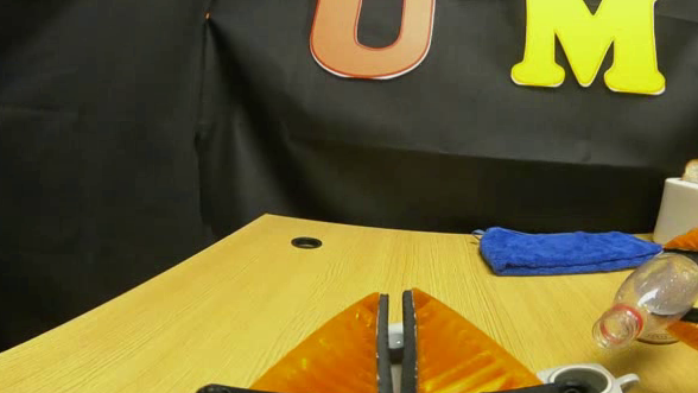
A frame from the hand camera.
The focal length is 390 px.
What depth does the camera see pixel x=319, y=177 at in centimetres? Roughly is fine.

80

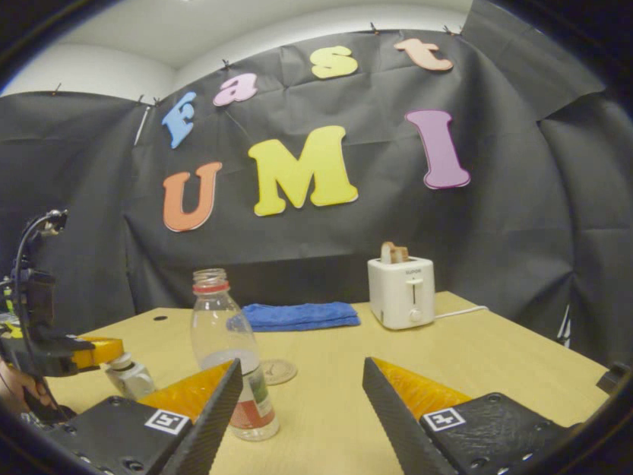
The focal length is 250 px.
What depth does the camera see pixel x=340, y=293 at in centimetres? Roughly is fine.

73

